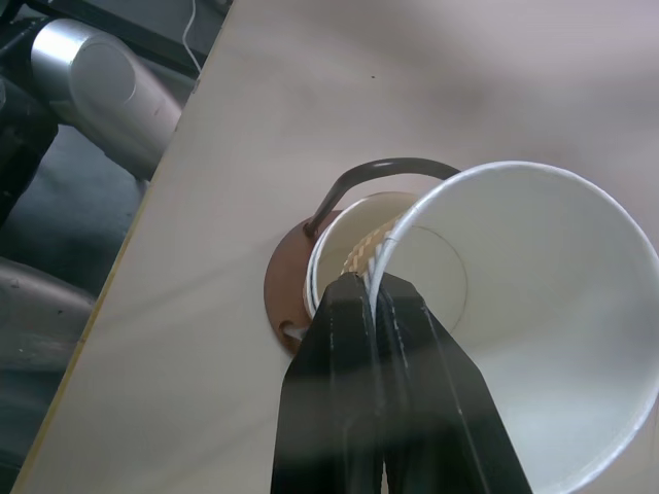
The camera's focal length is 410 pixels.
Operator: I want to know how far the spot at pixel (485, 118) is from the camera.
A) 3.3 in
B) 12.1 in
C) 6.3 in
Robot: B) 12.1 in
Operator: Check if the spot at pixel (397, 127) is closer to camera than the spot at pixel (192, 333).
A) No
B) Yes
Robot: A) No
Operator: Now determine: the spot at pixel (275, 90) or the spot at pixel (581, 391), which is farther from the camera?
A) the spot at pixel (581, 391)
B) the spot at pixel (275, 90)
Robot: B) the spot at pixel (275, 90)
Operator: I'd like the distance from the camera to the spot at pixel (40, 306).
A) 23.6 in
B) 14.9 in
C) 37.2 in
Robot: B) 14.9 in
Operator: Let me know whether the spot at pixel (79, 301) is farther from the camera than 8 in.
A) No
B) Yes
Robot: B) Yes
